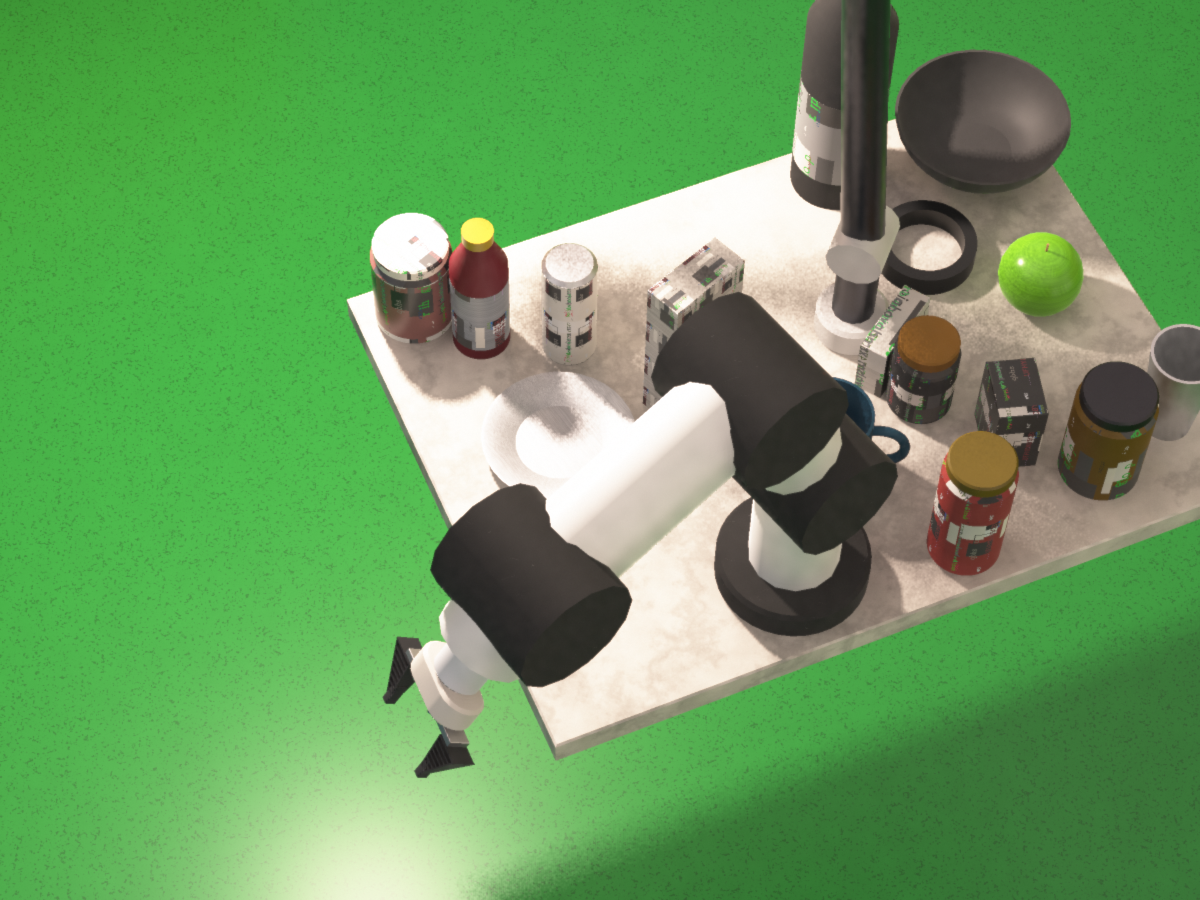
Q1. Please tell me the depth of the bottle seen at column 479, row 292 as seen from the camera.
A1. 2.63 metres

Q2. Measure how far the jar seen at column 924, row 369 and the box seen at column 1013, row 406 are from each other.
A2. 0.09 metres

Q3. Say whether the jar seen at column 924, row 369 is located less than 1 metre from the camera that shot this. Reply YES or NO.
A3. NO

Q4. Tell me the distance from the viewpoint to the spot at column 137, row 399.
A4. 3.61 metres

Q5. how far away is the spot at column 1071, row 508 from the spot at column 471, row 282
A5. 0.60 metres

